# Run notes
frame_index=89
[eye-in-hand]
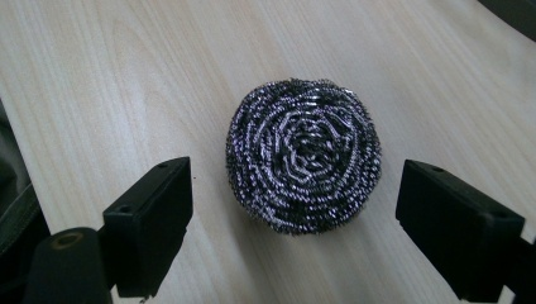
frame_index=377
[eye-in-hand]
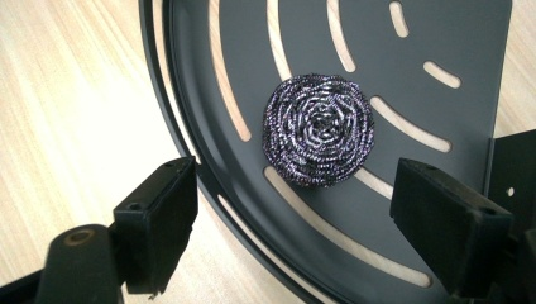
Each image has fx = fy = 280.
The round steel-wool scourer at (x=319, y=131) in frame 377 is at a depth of one hundred thirty-six millimetres.
